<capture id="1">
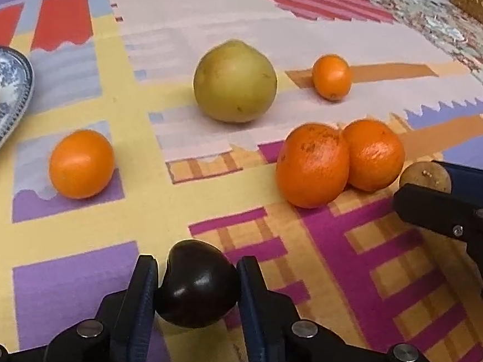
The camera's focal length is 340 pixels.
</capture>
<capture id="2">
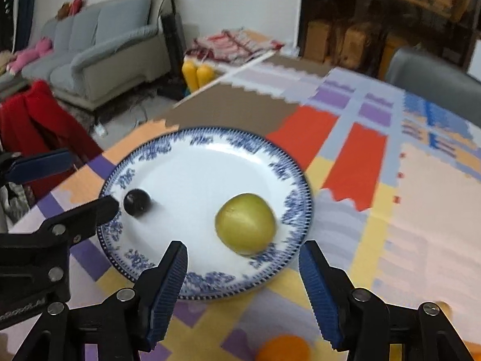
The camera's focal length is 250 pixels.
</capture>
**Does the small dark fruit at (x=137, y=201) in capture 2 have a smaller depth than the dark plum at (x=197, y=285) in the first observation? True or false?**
false

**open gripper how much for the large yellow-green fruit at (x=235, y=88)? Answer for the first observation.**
1.9 in

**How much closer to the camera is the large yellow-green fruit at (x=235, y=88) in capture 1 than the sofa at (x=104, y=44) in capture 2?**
46.4 in

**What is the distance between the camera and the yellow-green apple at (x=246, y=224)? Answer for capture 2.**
7.2 in

